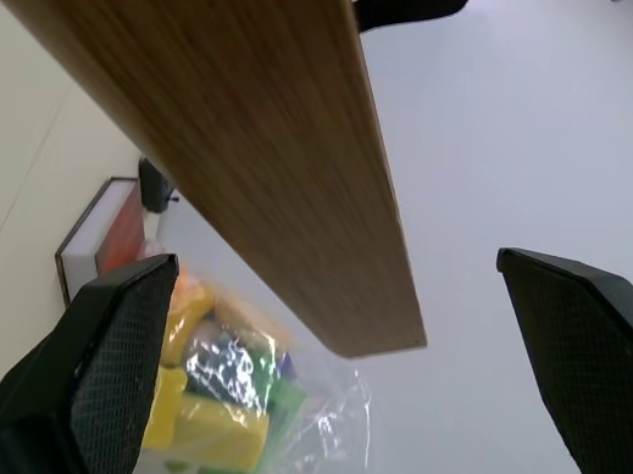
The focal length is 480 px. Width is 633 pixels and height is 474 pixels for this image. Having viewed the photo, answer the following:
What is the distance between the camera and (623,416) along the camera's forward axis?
70 mm

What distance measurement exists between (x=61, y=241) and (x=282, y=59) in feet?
1.293

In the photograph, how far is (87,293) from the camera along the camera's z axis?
74mm

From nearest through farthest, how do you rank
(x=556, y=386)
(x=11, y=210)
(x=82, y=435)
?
1. (x=82, y=435)
2. (x=556, y=386)
3. (x=11, y=210)

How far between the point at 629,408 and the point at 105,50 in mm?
88

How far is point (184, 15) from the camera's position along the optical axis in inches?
2.46

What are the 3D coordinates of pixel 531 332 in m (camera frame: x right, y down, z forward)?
(0.042, 0.019, 0.097)

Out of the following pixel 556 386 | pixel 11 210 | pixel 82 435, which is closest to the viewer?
pixel 82 435

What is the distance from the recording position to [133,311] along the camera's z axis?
0.249ft

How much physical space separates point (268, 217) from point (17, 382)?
0.056 m

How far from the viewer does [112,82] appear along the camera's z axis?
0.069m

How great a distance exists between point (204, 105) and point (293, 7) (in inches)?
0.84

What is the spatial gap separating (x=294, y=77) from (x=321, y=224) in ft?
0.132

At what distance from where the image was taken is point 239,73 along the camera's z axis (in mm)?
71

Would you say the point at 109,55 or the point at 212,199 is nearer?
the point at 109,55

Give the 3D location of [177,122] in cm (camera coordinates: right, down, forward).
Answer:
(-2.3, -1.9, 7.7)

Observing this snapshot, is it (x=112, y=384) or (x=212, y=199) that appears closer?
(x=112, y=384)

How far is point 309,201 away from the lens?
98 mm

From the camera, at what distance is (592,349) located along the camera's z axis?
0.250 ft

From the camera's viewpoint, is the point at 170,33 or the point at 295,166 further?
the point at 295,166

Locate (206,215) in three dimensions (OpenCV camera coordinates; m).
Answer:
(-0.023, -0.005, 0.099)

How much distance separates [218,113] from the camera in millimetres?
77

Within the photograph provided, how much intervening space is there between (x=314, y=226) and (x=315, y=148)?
2.5 cm
